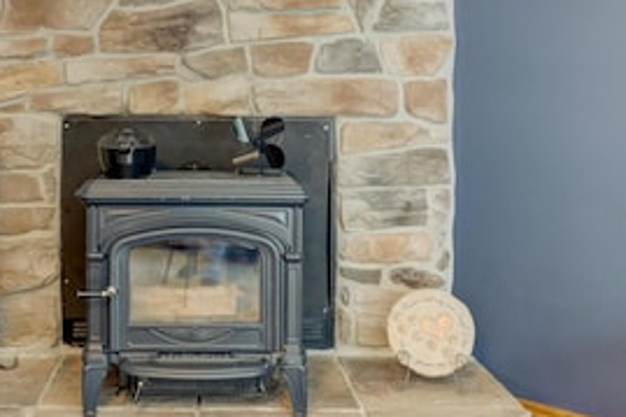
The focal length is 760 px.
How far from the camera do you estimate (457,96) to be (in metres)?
2.97

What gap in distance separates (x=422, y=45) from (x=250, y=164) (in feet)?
2.64

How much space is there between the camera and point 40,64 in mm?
2759

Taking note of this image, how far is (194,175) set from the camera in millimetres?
2535

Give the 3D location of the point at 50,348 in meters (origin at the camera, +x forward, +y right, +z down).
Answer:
(2.89, -1.01, 0.53)

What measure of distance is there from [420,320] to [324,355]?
1.37 ft

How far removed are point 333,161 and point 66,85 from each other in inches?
41.7

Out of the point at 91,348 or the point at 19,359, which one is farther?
the point at 19,359

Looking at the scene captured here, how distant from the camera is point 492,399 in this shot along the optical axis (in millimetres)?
2658

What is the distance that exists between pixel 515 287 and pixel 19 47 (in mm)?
2044

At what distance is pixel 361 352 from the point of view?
3024 mm

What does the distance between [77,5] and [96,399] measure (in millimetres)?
1421

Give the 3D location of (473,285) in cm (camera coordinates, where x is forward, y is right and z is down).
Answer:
(304, 59, 28)

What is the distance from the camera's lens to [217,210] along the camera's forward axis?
91.6 inches

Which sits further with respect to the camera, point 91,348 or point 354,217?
point 354,217

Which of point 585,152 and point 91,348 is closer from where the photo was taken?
point 91,348

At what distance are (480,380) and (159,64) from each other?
1.61 m

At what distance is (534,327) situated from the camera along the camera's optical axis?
2922 millimetres

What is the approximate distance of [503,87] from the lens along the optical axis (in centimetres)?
288

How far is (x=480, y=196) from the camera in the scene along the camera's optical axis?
298cm

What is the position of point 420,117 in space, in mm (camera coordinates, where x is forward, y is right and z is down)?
(2964, 397, -351)
